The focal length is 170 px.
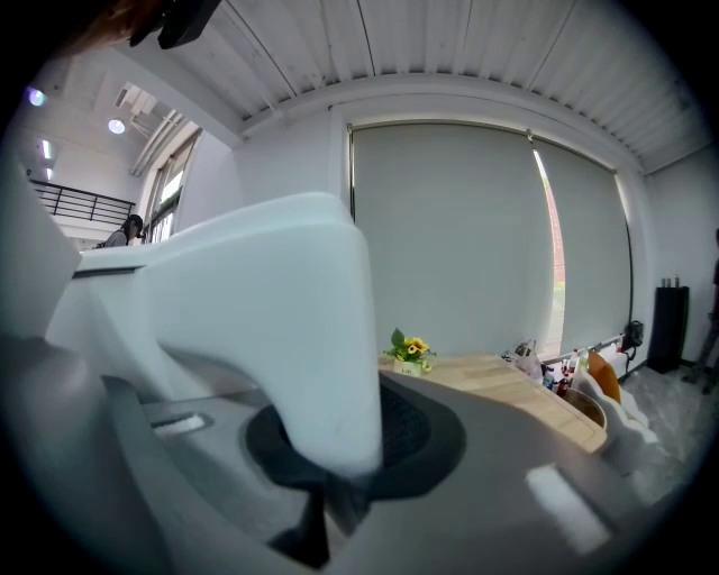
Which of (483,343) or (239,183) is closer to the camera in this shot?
(483,343)

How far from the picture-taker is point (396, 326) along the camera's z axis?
46.85 inches

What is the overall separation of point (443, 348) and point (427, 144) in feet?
5.354

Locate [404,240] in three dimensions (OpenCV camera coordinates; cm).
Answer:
(32.6, -33.1, 116.3)

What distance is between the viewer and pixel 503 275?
40.35 inches

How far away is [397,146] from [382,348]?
162.8 centimetres

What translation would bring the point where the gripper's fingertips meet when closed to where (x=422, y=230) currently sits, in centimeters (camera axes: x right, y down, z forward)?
(46.1, -45.7, 102.9)

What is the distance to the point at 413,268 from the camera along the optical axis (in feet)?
3.792

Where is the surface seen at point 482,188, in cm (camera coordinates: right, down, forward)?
(95.2, -76.7, 102.9)

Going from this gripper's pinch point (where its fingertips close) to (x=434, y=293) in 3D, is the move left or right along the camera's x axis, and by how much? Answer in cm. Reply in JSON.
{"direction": "right", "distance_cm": 53.4}

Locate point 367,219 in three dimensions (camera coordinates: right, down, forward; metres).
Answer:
(0.064, -0.504, 1.208)

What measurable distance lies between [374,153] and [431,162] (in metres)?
0.469

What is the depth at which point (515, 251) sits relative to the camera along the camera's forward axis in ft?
3.276

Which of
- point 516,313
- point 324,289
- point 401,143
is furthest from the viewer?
point 401,143

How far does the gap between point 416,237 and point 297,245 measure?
4.016 feet

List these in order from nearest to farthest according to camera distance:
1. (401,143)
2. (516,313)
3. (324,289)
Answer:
(324,289) → (516,313) → (401,143)

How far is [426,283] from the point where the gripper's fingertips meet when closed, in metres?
1.143

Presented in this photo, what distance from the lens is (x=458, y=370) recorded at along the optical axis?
691 mm

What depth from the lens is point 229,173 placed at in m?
1.299

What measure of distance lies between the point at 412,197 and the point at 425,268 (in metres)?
0.546

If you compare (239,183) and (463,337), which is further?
(239,183)

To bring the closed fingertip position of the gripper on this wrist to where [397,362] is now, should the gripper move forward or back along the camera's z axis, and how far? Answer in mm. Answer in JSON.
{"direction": "forward", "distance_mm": 605}

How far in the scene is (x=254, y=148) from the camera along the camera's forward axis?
48.77 inches

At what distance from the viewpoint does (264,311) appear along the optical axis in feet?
0.168

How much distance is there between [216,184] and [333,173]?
1.440 m

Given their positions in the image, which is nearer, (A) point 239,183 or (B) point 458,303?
(B) point 458,303

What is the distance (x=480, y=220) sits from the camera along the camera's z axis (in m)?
1.047
